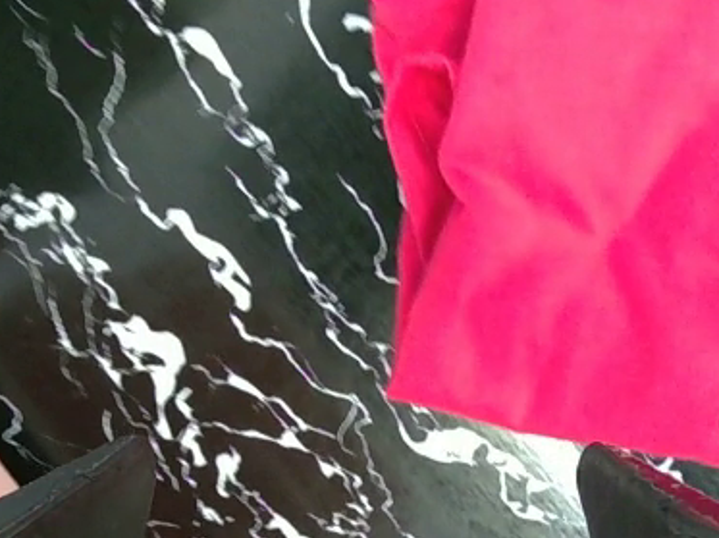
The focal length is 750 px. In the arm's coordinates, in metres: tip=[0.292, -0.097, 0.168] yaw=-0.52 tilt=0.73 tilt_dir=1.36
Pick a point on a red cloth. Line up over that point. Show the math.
Red cloth: pixel (687, 120)
Spot straight below the gripper: (464, 355)
Offset right in the picture ≈ 0.070 m
Offset up in the picture ≈ 0.081 m
Picture right, in the arm's axes = (cos(yaw), sin(yaw)) = (cos(-0.52), sin(-0.52)) = (0.868, -0.497)
Picture up, in the arm's axes = (-sin(yaw), cos(yaw)) = (0.497, 0.868)
Move = offset right · picture right + offset up · picture up = 0.070 · (0.868, -0.497) + 0.081 · (0.497, 0.868) = (0.101, 0.036) m
Goal = tip + move = (0.292, -0.097) + (0.101, 0.036) = (0.393, -0.061) m
Length of the move = √(0.101² + 0.036²) = 0.107 m
Already lined up (within 0.02 m)? 0.107 ≥ 0.02, so no
